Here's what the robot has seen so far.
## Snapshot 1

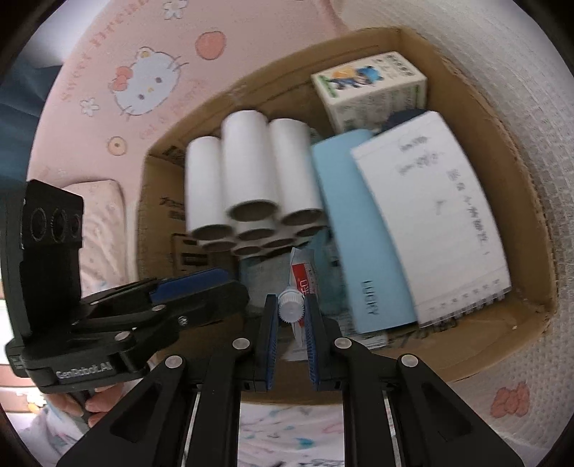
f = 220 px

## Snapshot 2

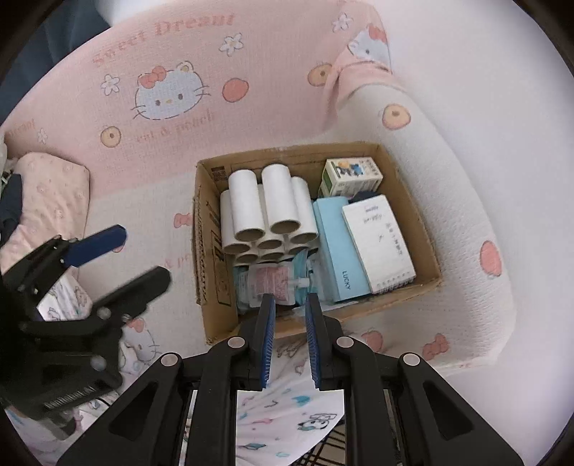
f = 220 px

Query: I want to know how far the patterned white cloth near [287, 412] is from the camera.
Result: 248 mm
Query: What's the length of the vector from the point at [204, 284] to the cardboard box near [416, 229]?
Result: 302 mm
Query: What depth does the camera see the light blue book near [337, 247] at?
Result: 312 mm
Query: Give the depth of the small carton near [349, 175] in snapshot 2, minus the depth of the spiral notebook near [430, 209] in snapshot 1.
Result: 208 mm
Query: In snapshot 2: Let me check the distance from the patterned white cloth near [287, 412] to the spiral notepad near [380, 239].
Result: 288 mm
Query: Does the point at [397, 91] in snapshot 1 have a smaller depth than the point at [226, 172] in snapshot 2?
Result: yes
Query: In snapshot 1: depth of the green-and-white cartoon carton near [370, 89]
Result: 128 mm
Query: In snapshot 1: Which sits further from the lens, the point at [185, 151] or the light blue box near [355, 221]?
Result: the point at [185, 151]
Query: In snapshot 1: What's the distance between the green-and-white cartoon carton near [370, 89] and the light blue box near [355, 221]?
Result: 105 mm
